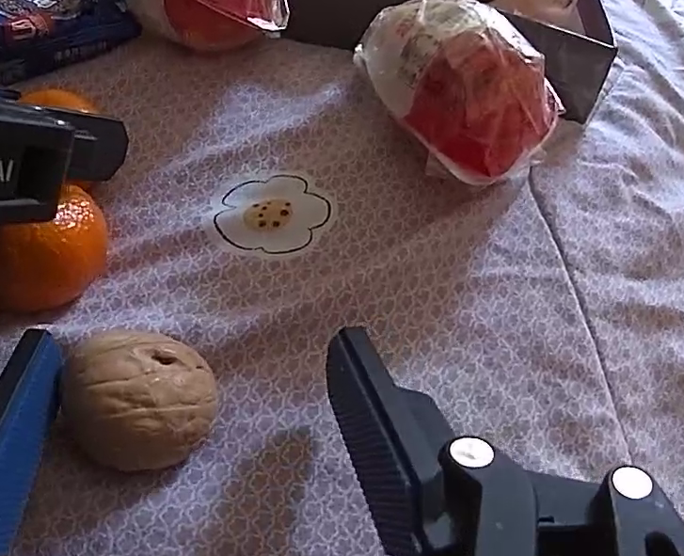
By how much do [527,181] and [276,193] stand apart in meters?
0.09

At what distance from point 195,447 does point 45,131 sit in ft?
0.23

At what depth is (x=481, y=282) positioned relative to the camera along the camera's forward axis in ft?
0.55

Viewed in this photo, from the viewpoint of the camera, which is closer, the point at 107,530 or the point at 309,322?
the point at 107,530

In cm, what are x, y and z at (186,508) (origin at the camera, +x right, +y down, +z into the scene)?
(-3.0, 5.0, 11.3)

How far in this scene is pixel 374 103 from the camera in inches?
7.93

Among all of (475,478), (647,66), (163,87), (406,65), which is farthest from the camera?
(647,66)

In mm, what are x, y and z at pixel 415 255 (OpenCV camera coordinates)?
(21, -6, 167)

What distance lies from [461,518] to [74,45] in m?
0.20

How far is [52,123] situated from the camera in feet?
0.29

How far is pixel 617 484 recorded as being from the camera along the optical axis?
0.257 feet

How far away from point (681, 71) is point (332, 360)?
0.29 m

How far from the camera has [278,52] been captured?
214 millimetres

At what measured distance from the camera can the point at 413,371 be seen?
0.483 feet

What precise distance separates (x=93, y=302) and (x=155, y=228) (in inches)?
1.18

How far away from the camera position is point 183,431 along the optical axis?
11.0 cm

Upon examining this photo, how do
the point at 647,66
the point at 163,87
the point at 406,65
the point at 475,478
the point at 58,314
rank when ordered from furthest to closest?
the point at 647,66 → the point at 163,87 → the point at 406,65 → the point at 58,314 → the point at 475,478

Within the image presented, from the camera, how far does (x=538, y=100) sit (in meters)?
0.16

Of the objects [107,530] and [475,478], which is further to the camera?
[107,530]

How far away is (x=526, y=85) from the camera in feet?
0.52

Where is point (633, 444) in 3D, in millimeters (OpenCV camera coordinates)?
(83, 47, 141)

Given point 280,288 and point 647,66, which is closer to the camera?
point 280,288

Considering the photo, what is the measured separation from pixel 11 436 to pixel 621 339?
0.523 feet
